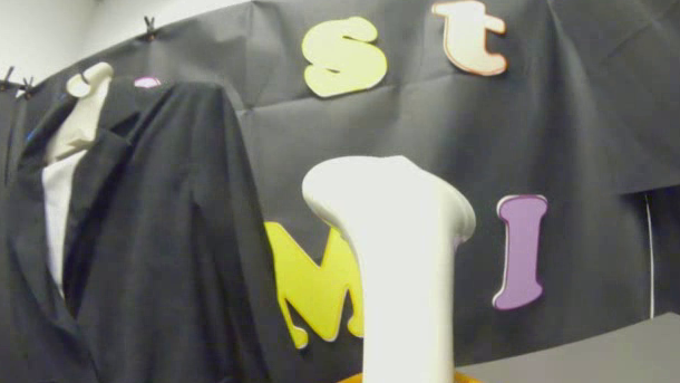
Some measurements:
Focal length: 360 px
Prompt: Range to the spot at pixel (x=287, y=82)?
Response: It's about 0.79 m away.

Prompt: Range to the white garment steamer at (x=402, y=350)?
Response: It's about 0.11 m away.

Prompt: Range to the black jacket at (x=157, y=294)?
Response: It's about 0.30 m away.

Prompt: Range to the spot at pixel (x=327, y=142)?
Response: It's about 0.75 m away.

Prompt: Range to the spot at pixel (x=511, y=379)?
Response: It's about 0.37 m away.

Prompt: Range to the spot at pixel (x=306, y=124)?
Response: It's about 0.76 m away.

